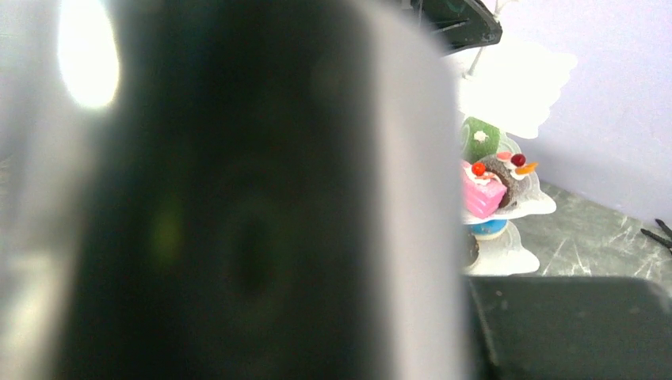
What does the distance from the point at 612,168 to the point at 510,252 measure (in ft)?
0.712

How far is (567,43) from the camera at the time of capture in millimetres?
453

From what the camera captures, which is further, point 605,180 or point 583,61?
point 605,180

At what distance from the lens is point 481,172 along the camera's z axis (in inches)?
13.72

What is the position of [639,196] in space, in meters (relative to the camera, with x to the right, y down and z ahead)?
(0.455, 0.013, 0.521)

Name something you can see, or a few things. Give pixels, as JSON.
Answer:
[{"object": "dark unfocused mass", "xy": [238, 222]}]

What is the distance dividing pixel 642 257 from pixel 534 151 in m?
0.212

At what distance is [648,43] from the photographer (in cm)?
40.9

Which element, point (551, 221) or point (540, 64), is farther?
point (551, 221)

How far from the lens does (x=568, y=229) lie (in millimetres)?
520

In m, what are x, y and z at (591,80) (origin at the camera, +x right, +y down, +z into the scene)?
(0.339, -0.147, 0.463)

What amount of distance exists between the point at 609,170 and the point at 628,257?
13.1 cm

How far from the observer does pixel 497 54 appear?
319 mm

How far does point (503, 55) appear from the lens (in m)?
0.317

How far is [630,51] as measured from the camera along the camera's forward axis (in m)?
0.422

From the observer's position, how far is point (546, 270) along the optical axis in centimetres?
47.4

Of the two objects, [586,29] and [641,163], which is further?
[641,163]

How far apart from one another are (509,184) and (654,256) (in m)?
0.318
